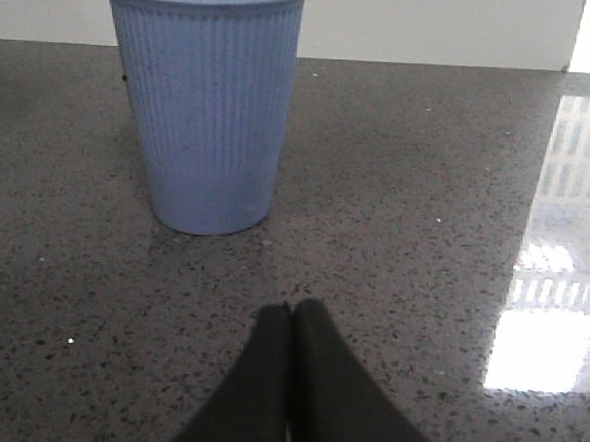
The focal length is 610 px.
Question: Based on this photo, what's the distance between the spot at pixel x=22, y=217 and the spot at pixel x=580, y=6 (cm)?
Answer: approximately 47.6 cm

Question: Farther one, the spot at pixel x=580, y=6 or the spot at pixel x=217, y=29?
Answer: the spot at pixel x=580, y=6

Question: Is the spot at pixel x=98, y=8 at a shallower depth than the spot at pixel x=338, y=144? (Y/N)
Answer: N

